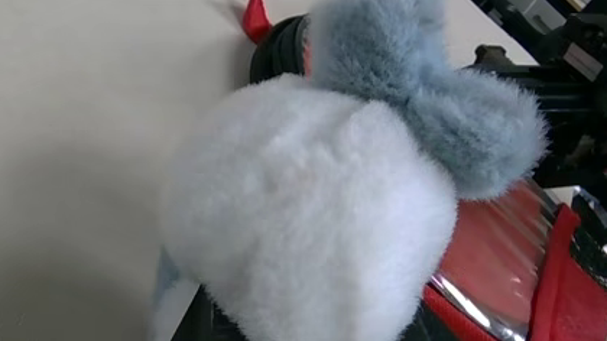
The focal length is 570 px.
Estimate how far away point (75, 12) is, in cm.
19.1
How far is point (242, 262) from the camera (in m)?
0.069
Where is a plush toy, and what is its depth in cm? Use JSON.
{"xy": [314, 226], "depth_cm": 6.6}
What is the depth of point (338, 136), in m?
0.072
